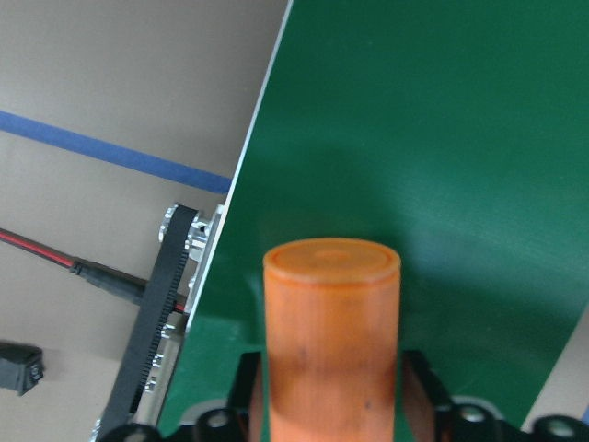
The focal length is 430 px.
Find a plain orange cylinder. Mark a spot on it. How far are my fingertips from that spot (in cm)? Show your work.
Where the fingertips would meet: at (330, 375), depth ≈ 16.0 cm
Plain orange cylinder: at (329, 287), depth ≈ 12.4 cm
Ahead = object depth - fingertip depth = 12.4 - 16.0 = -3.6 cm
Right of the fingertips ≈ -0.3 cm
Down from the fingertips ≈ -3.9 cm
Distance = sqrt(ahead^2 + right^2 + down^2) = sqrt((-3.6)^2 + (-0.3)^2 + (-3.9)^2) = 5.3 cm
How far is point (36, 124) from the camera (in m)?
0.23
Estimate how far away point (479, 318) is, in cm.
17.3
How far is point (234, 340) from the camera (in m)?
0.18
